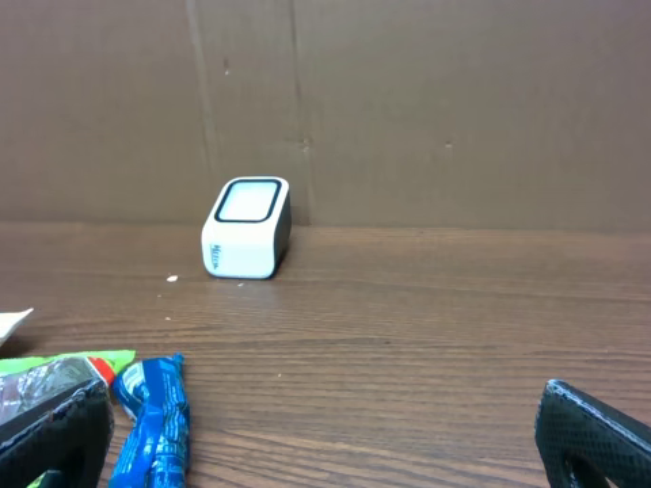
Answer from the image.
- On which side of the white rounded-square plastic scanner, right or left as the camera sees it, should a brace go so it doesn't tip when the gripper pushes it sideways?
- Left.
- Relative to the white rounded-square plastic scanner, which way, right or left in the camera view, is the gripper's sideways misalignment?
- Right.
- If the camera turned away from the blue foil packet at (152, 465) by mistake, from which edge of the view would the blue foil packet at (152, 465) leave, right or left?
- Left.
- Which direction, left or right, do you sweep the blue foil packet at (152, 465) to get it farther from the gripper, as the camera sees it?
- Left.
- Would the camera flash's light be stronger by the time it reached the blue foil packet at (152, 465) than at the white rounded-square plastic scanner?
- Yes.
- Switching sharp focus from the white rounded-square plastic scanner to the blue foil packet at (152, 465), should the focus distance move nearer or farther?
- Nearer.
